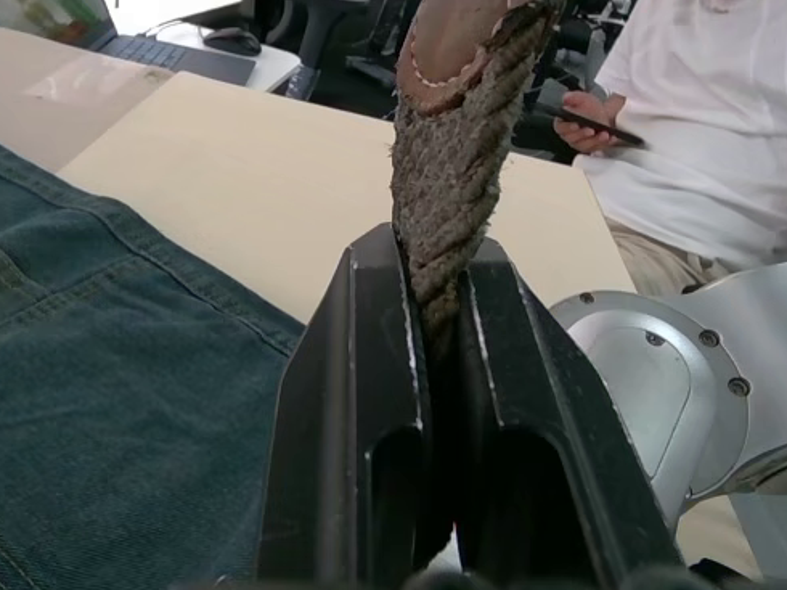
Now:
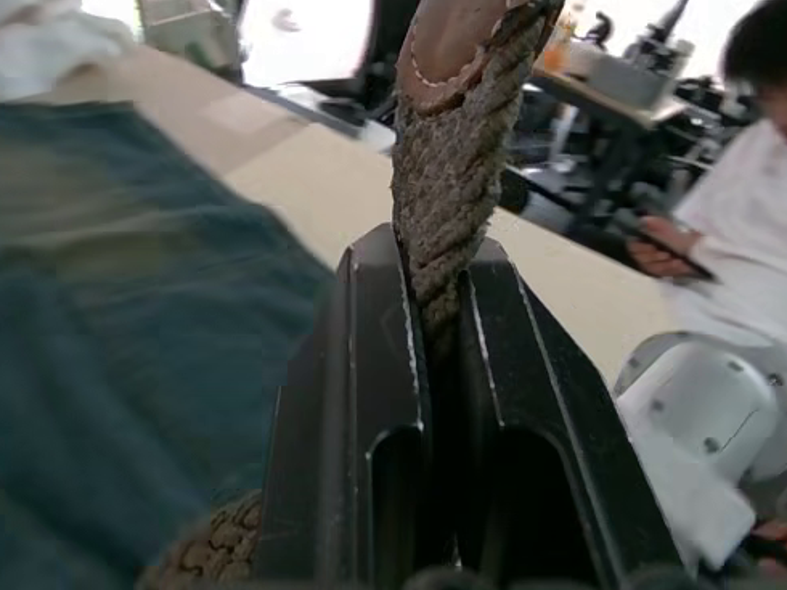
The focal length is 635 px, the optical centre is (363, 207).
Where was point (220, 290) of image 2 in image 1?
[53, 329]
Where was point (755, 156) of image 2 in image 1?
[666, 6]
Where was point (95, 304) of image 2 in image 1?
out of view
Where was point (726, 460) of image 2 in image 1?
[671, 472]
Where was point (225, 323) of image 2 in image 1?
[60, 375]
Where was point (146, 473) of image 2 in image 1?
out of view
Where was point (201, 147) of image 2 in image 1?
[30, 138]
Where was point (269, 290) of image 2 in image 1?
[118, 310]
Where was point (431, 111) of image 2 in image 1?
on the gripper
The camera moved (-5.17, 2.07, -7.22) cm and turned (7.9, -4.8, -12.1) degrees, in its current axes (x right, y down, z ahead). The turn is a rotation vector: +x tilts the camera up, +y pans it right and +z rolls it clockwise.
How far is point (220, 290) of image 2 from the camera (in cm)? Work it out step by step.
Same point in image 1: (53, 329)
Lens distortion: small
With the camera's turn undone = (53, 329) rotated by (-7.9, 4.8, 12.1) degrees = (81, 353)
Shift in x = 81 - 220 = -139 px
Pixels from centre = 81 - 363 = -282 px
Depth = (focal length * move right - pixels from centre * move ahead) / shift = (635 * (-5.17) - (-282) * (-7.22)) / (-139) = (-3282.95 - 2036.04) / (-139) = -5318.99 / (-139) = 38.3 cm
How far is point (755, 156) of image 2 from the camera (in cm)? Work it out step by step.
Same point in image 1: (666, 6)
Lens distortion: small
With the camera's turn undone = (666, 6) rotated by (-7.9, 4.8, 12.1) degrees = (752, 165)
Shift in y = 165 - 156 = 9 px, too small to triangulate
Depth ~ 109.4 cm
